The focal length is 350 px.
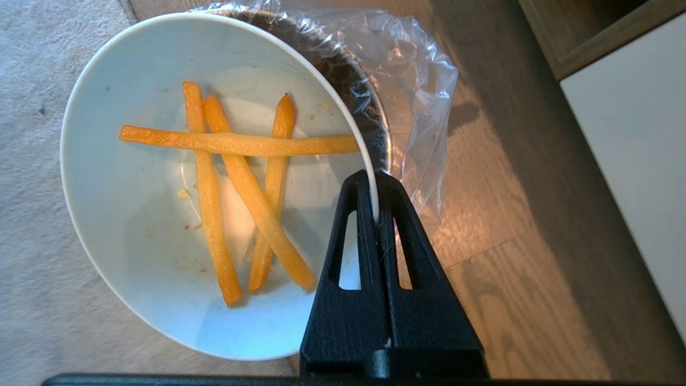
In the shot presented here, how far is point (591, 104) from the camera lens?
0.37m

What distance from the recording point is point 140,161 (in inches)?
5.88

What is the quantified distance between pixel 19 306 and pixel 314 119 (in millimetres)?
650

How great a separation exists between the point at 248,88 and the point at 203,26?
0.04 m

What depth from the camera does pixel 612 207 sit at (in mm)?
522

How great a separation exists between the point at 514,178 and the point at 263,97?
47.7 cm

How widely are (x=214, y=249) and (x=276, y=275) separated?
30mm

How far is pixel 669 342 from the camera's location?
1.697ft

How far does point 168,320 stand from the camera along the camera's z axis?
139 mm

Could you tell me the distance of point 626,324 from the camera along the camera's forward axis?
51.5cm

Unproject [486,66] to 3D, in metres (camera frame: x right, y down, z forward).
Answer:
(0.217, -0.198, 0.531)

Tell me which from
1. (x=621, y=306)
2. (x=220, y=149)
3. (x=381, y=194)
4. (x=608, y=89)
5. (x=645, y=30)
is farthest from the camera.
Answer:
(x=621, y=306)

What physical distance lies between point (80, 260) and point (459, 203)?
58.5cm

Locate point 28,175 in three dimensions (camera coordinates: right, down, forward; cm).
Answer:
(-48.8, -3.0, 52.8)

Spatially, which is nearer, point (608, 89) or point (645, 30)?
point (645, 30)

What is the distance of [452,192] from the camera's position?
52.6 centimetres

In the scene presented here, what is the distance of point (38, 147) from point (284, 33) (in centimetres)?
53.3

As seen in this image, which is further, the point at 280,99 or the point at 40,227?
the point at 40,227

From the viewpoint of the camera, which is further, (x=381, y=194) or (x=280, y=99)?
(x=280, y=99)

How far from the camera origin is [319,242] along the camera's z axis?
0.16m

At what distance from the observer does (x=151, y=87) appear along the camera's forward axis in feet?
0.44

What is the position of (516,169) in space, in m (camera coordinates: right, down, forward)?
(0.260, -0.038, 0.526)

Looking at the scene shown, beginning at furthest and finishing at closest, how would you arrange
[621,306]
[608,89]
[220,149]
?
1. [621,306]
2. [608,89]
3. [220,149]
